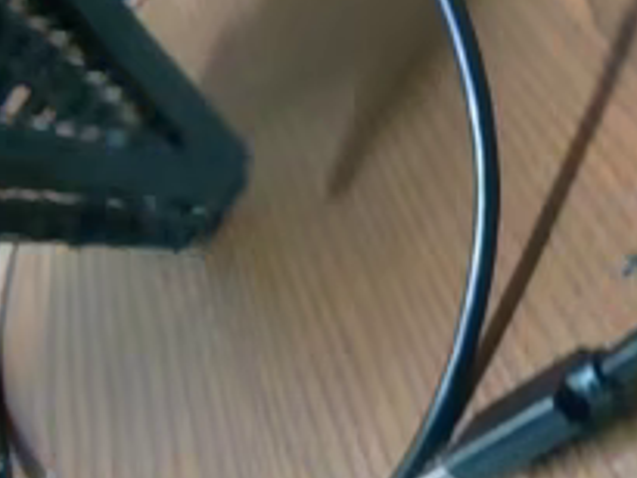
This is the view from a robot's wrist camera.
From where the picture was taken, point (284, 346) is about 23.2 centimetres away.
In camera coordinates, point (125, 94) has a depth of 21.7 centimetres.
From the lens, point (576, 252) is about 17.6 centimetres away.
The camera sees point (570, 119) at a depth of 19.1 centimetres.
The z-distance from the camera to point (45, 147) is 20.8 centimetres.
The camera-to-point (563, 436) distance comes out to 15.2 centimetres.
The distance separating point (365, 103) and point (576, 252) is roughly 8.6 centimetres.
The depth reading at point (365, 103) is 24.7 centimetres.
